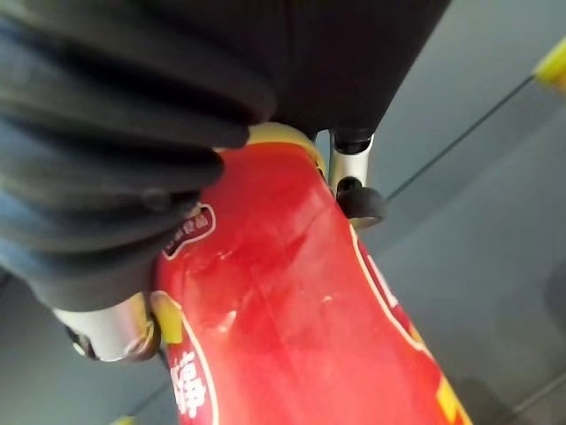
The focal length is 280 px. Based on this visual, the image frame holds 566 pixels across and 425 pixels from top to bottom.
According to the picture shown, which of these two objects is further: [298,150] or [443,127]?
[443,127]

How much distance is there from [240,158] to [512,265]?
27.0 centimetres

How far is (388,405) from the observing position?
61 mm

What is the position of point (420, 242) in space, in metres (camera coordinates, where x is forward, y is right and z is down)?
(0.258, 0.140, 0.014)

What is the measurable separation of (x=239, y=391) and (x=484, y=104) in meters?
0.306

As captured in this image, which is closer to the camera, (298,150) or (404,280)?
(298,150)

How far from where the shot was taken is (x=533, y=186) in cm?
23.5

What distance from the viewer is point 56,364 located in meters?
0.376

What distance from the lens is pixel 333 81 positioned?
0.069 metres

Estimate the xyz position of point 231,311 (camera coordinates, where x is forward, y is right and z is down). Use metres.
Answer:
(0.071, -0.010, 0.021)

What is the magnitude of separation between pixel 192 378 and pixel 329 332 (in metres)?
0.036

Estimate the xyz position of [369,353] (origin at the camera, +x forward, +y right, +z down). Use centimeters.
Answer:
(6.5, 2.3, 3.0)

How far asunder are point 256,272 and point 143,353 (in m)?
0.045

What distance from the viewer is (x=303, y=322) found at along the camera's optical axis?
69 millimetres

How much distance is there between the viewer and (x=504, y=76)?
24.2 cm

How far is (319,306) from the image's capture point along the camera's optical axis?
0.070 meters

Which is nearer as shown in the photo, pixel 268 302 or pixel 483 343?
pixel 268 302

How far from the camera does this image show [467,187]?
24.9 centimetres

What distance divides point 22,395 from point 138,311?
49.5 cm

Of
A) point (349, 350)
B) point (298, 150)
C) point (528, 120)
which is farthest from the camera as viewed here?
point (528, 120)

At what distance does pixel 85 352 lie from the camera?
7.9cm

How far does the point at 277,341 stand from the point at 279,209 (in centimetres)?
3.6

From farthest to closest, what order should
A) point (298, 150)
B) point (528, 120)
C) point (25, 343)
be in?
point (25, 343), point (528, 120), point (298, 150)
